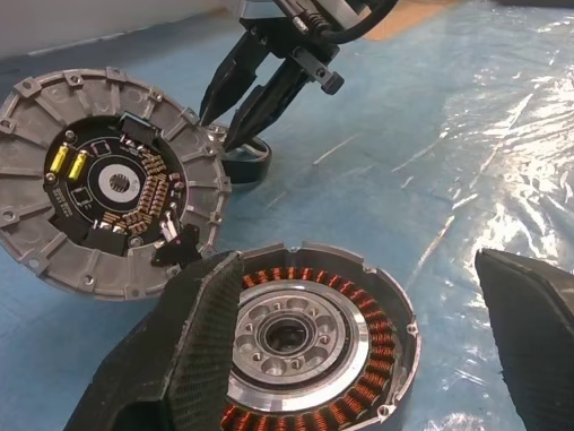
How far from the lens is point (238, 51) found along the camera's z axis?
11.01 inches

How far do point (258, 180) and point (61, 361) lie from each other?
16.3 centimetres

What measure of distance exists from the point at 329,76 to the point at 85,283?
0.174 metres

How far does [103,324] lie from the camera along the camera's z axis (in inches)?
8.14

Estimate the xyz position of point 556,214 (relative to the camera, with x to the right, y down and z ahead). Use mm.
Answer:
(161, 0, 254)

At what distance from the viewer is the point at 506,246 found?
0.771 feet

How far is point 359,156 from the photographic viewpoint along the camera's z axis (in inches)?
12.81

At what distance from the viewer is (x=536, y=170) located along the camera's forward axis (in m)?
0.300

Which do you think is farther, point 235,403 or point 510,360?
point 235,403

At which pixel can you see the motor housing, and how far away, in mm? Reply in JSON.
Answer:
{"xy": [310, 346], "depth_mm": 153}

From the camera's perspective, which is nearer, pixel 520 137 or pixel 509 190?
pixel 509 190

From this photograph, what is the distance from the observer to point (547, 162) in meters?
0.309

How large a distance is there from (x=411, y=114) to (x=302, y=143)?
0.109m

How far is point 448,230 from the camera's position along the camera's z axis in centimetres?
24.6

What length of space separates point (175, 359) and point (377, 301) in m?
0.121

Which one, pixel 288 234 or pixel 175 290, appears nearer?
pixel 175 290

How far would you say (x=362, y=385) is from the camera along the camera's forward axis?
143 mm

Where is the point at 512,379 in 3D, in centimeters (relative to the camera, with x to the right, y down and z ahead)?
(4.5, 3.3, 8.5)
